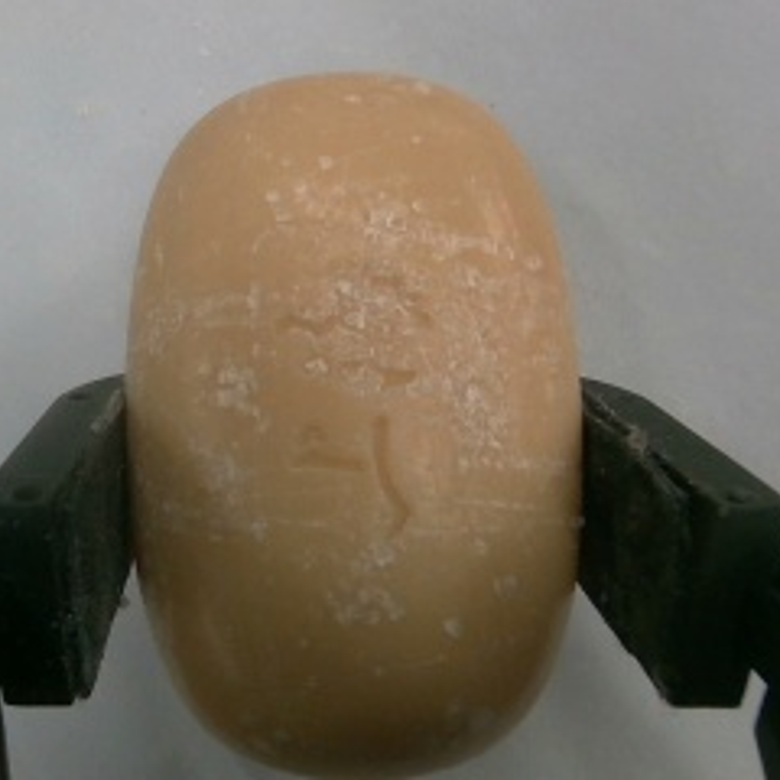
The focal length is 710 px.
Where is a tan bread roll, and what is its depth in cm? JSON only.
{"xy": [352, 411], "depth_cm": 7.3}
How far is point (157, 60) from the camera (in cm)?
12.7
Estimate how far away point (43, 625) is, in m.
0.07
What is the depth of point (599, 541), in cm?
8.3
